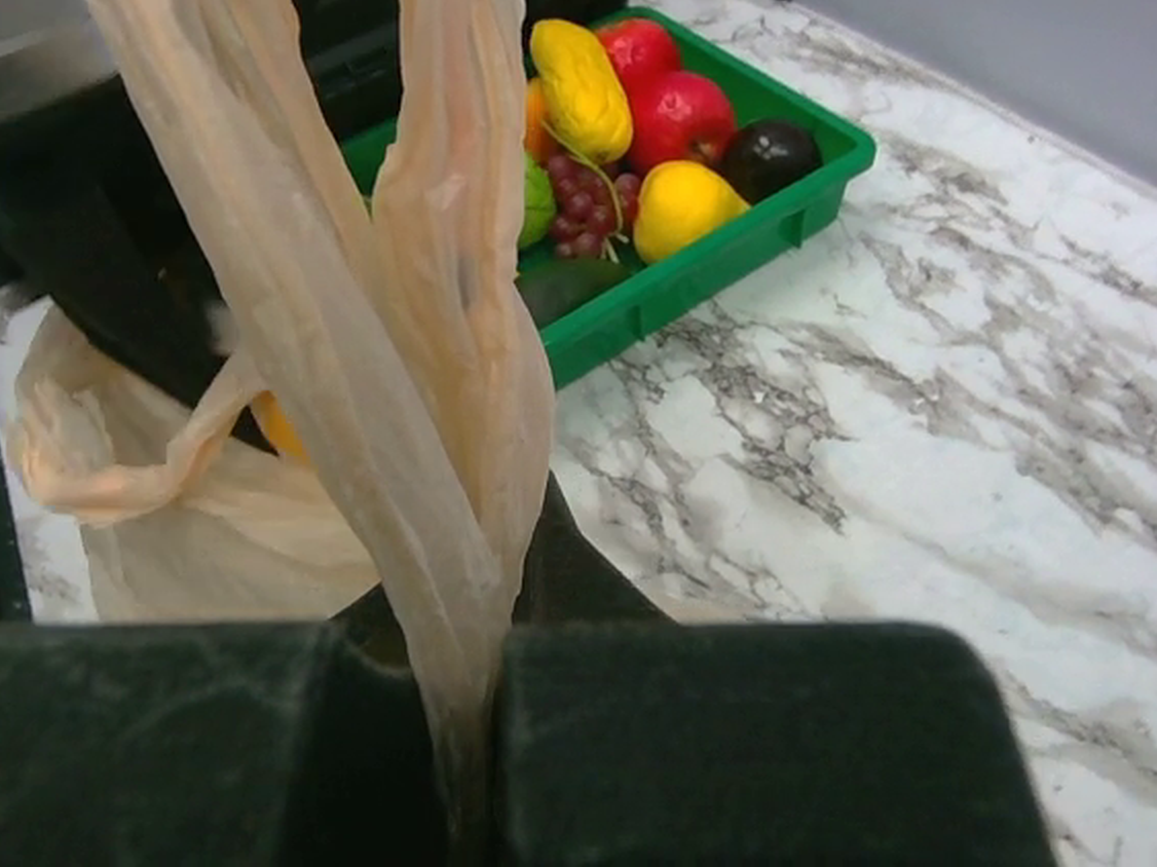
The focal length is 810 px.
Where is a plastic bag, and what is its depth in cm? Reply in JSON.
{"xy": [381, 383], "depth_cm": 8.3}
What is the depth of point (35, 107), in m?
0.157
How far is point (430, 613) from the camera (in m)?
0.080
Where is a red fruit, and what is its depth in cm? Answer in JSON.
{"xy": [683, 116], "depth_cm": 51.5}
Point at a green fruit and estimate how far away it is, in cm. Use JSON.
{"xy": [541, 208], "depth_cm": 51.4}
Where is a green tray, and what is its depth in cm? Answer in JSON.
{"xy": [664, 290], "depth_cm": 46.7}
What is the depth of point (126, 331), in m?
0.198
